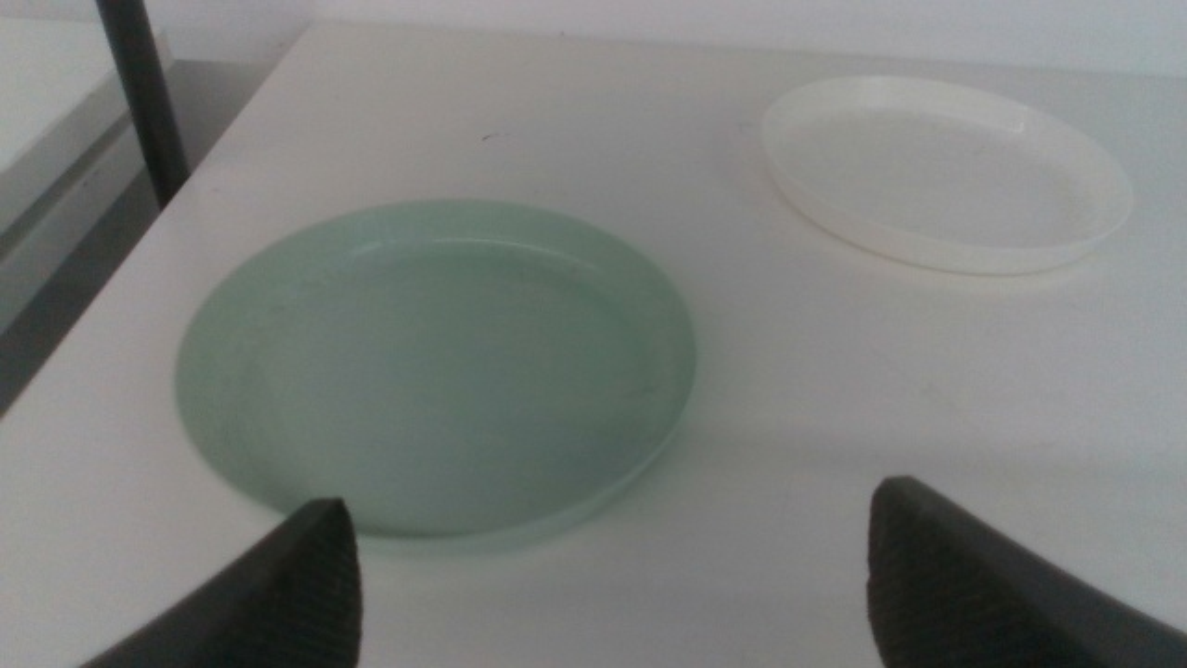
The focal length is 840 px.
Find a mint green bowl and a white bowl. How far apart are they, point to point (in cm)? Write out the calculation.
Mint green bowl: at (434, 364), depth ≈ 32.3 cm
White bowl: at (946, 171), depth ≈ 46.7 cm
Offset across the image ≈ 27.5 cm
Depth offset = 46.7 - 32.3 = 14.4 cm
Total distance = sqrt(offset across the image^2 + depth offset^2) = sqrt(27.5^2 + 14.4^2) = 31.0 cm
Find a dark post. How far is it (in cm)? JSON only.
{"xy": [140, 91], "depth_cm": 38.2}
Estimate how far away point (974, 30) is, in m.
0.575
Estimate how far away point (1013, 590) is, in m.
0.084
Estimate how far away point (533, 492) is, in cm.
27.6
